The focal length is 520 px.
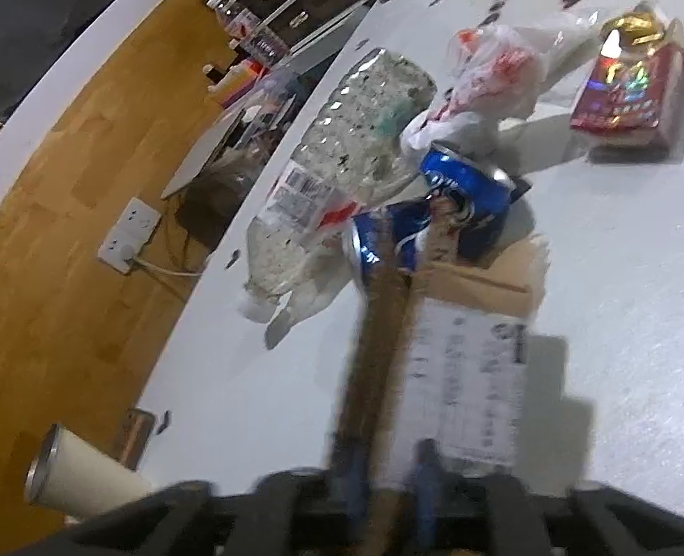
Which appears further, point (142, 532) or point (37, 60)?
point (37, 60)

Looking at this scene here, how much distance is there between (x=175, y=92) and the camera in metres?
1.226

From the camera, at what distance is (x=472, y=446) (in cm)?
13.6

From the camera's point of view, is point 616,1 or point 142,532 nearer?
point 142,532

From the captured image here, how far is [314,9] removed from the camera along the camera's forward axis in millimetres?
958

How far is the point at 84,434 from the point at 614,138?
1.174 meters

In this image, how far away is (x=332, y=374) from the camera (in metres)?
0.327

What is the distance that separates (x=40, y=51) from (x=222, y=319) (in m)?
1.063

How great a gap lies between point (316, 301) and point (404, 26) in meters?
0.449

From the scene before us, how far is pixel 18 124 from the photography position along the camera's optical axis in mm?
994

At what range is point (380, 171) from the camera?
360 millimetres

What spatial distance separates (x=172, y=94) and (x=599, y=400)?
1.278 meters

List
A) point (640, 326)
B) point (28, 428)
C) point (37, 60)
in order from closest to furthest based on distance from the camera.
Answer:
point (640, 326) → point (28, 428) → point (37, 60)

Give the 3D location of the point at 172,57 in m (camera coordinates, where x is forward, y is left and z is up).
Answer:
(1.222, 0.451, 0.580)

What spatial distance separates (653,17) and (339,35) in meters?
0.753

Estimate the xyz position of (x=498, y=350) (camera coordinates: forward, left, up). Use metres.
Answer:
(0.153, -0.048, -0.022)

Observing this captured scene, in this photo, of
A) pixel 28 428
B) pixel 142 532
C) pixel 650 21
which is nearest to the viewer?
pixel 142 532

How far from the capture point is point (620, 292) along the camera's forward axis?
0.204m

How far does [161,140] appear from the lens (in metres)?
1.205

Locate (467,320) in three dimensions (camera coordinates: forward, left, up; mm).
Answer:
(159, -39, -13)

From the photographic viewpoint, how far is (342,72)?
710 millimetres

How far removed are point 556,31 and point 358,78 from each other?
0.476 feet

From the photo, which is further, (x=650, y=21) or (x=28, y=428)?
(x=28, y=428)
